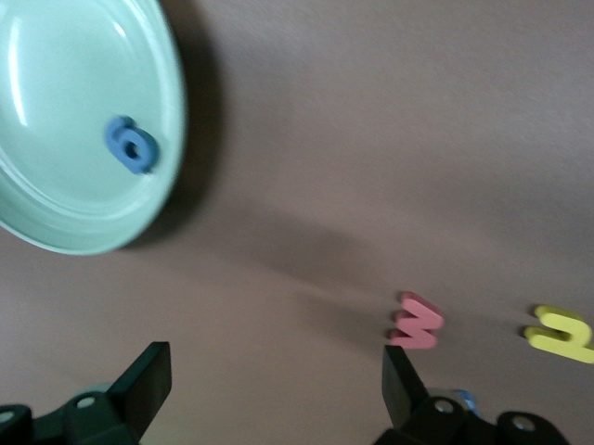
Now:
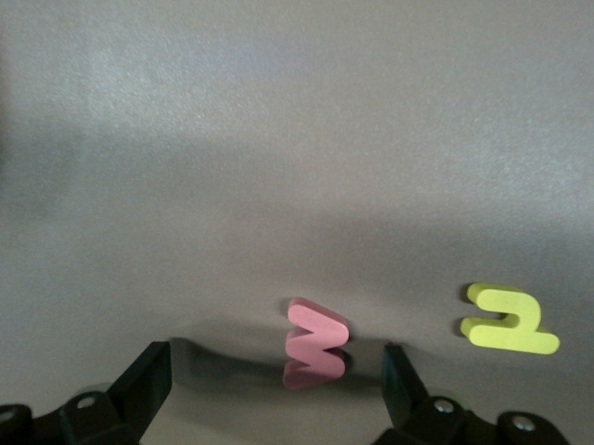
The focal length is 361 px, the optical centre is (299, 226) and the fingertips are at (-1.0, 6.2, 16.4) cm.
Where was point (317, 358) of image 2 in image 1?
[418, 333]
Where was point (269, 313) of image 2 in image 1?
[389, 299]
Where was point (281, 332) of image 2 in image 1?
[395, 311]
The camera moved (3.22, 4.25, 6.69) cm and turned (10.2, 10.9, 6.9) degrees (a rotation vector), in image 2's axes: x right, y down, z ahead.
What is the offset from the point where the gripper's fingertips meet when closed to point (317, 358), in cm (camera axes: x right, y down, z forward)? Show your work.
Same point in image 1: (418, 333)
Lens distortion: small
Without the rotation = (418, 333) rotated by (-10.2, -10.9, -6.9) degrees = (367, 389)
Parallax in x = 367 - 317 = 50 px
Pixels from centre = 367 - 299 = 68 px
Depth = (focal length · move right - pixels from centre · move ahead) / parallax = (361 · 3.22 - 68 · 6.69) / 50 = (1162.42 - 454.92) / 50 = 707.5 / 50 = 14.2 cm
Right of the camera = (x - centre x) · depth / focal length = (317 - 299) · 14.2 / 361 = 0.7 cm
Down from the camera = (y - centre y) · depth / focal length = (358 - 226) · 14.2 / 361 = 5.2 cm
From the fingertips = (right, down, depth) - fingertips = (0.7, 5.2, 14.2) - (-1.0, 6.2, 16.4) = (1.7, -1.0, -2.2) cm
Between the fingers? maybe
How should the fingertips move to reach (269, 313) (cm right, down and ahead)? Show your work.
Same point in image 1: (389, 299)
Lens distortion: small
Without the rotation = (389, 299) rotated by (-10.2, -10.9, -6.9) degrees = (333, 358)
Parallax in x = 333 - 269 = 64 px
Pixels from centre = 333 - 299 = 34 px
Depth = (focal length · move right - pixels from centre · move ahead) / parallax = (361 · 3.22 - 34 · 6.69) / 64 = (1162.42 - 227.46) / 64 = 934.96 / 64 = 14.6 cm
Right of the camera = (x - centre x) · depth / focal length = (269 - 299) · 14.6 / 361 = -1.2 cm
Down from the camera = (y - centre y) · depth / focal length = (313 - 226) · 14.6 / 361 = 3.5 cm
From the fingertips = (right, down, depth) - fingertips = (-1.2, 3.5, 14.6) - (-1.0, 6.2, 16.4) = (-0.2, -2.7, -1.8) cm
Between the fingers? no
